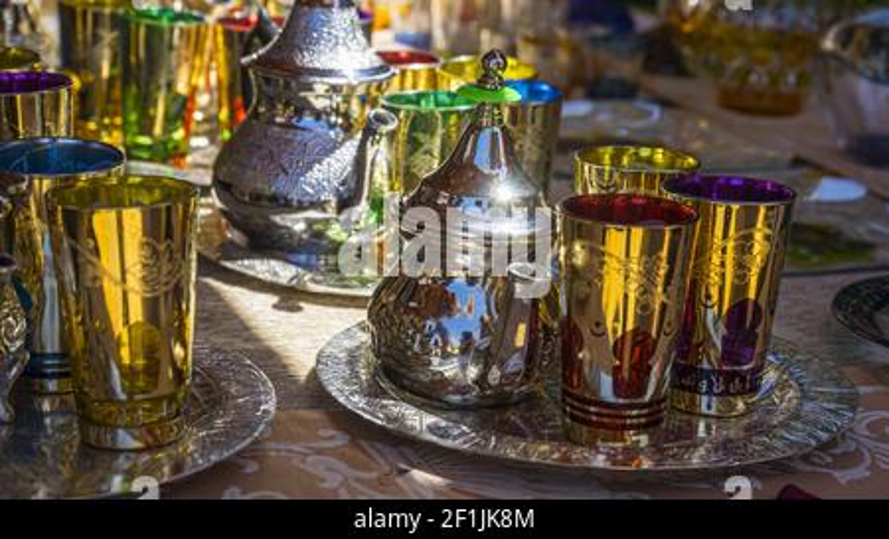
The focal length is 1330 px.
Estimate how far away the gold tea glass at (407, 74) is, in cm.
109.3
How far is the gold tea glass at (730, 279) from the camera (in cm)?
72.1
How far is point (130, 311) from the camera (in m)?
0.637
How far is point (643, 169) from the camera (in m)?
0.829
